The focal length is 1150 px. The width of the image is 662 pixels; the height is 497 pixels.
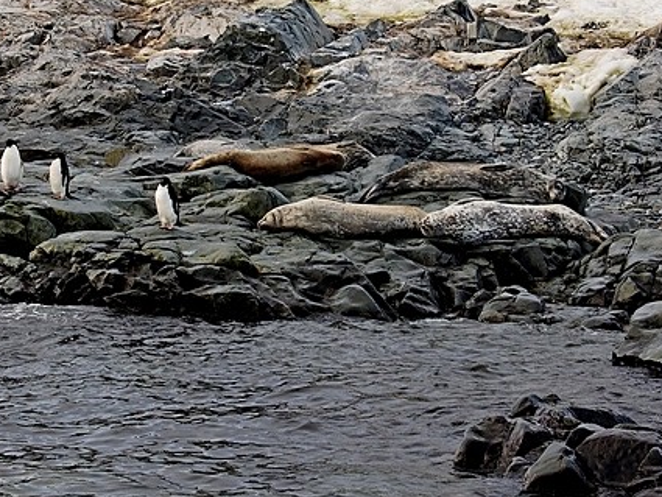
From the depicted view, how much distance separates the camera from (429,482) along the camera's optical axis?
7.47 metres

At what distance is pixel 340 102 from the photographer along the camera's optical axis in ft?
81.6

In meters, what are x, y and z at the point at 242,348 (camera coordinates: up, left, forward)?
(-0.99, 0.89, 11.43)

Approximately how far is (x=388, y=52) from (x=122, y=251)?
17166 mm

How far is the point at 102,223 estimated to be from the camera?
51.9 ft

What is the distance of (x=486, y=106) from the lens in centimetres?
2510

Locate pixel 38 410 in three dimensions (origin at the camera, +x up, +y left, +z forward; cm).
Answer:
(-129, 232, 901)

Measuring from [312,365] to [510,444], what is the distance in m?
3.23

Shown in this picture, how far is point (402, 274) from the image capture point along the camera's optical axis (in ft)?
46.9

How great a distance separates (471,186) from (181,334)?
6.78 meters

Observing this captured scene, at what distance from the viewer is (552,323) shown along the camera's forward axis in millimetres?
12873

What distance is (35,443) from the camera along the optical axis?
8.10 meters

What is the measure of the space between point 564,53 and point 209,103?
8.69 metres

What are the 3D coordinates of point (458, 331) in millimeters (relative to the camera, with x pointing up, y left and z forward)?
(-878, -1357, 12493)

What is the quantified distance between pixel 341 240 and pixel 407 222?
930 mm

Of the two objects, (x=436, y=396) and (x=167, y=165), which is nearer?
(x=436, y=396)

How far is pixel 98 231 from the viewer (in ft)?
48.6

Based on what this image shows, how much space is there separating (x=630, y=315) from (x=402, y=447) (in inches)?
223

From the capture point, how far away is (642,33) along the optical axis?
93.3ft

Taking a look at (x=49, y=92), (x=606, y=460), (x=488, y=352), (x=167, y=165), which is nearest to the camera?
(x=606, y=460)

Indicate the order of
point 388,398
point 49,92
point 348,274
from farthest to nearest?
point 49,92
point 348,274
point 388,398

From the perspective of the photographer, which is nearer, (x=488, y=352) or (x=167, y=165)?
(x=488, y=352)
